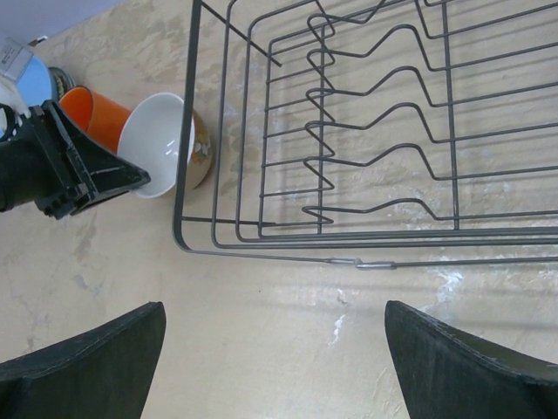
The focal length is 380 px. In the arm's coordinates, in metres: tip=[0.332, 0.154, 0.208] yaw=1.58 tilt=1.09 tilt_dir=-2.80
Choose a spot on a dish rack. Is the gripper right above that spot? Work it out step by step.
Dish rack: pixel (424, 127)
Going straight down, the gripper lands at: (399, 310)
Offset right in the picture ~ 0.036 m
Offset up in the picture ~ 0.150 m
Picture right, in the arm's axes = (cos(yaw), sin(yaw)) = (cos(1.58), sin(1.58)) = (-0.009, 1.000)
Picture up, in the arm's axes = (-sin(yaw), cos(yaw)) = (-1.000, -0.009)
Move = offset right * picture right + offset up * picture up = 0.036 * (-0.009, 1.000) + 0.150 * (-1.000, -0.009) = (-0.150, 0.035) m
New position = tip + move = (0.332, 0.154) + (-0.150, 0.035) = (0.182, 0.189) m
Length of the move = sqrt((-0.150)**2 + 0.035**2) = 0.154 m
Lined up (within 0.02 m)? 0.154 >= 0.02, so no
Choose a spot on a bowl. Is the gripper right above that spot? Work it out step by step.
Bowl: pixel (149, 143)
Going straight down, the gripper lands at: (399, 310)
Offset right in the picture ~ -0.263 m
Offset up in the picture ~ 0.194 m
Picture right, in the arm's axes = (cos(yaw), sin(yaw)) = (cos(1.58), sin(1.58)) = (-0.009, 1.000)
Picture up, in the arm's axes = (-sin(yaw), cos(yaw)) = (-1.000, -0.009)
Move = offset right * picture right + offset up * picture up = -0.263 * (-0.009, 1.000) + 0.194 * (-1.000, -0.009) = (-0.192, -0.265) m
New position = tip + move = (0.332, 0.154) + (-0.192, -0.265) = (0.140, -0.111) m
Length of the move = sqrt((-0.192)**2 + (-0.265)**2) = 0.327 m
Lined up (within 0.02 m)? 0.327 >= 0.02, so no
